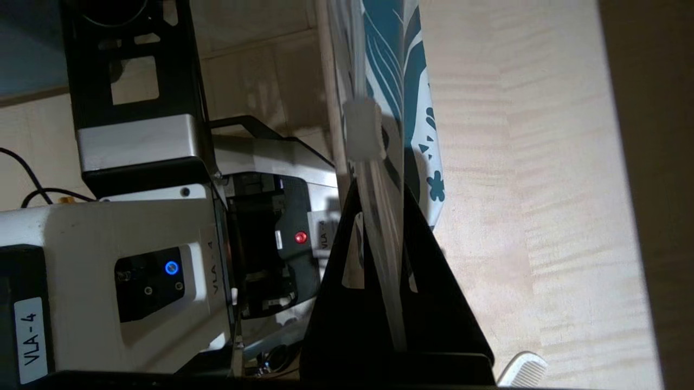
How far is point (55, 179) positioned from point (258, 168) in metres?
0.801

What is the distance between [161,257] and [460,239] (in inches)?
14.28

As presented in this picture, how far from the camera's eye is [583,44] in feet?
0.846

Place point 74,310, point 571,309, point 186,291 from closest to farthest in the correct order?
point 74,310, point 571,309, point 186,291

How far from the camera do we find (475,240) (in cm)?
25.7

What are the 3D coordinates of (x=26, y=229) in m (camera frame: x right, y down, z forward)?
(-0.172, 0.019, 0.186)

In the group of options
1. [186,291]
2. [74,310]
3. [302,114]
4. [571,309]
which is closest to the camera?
[74,310]

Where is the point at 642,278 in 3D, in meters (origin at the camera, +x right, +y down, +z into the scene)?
(0.211, 0.061, 0.249)

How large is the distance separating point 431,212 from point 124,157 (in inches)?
16.16

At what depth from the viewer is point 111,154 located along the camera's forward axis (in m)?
0.417

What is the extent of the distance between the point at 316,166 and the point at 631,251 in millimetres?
618

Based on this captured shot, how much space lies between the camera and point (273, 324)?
77.8 cm

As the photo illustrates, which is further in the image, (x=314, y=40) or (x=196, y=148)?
(x=314, y=40)

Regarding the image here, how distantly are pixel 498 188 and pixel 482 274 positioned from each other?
2.54 inches

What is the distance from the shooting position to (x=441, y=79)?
0.864 feet

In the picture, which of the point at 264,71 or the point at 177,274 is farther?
the point at 264,71

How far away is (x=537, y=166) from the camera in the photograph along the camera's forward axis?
25.6cm

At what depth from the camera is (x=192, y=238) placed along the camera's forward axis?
371 mm

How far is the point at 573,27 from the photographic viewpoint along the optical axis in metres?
0.259

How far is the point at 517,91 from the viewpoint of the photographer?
259 millimetres

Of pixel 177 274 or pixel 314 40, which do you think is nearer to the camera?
pixel 177 274

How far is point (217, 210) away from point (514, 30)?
14.63 inches

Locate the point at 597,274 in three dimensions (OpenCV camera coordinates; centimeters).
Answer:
(18.0, 5.8, 25.1)
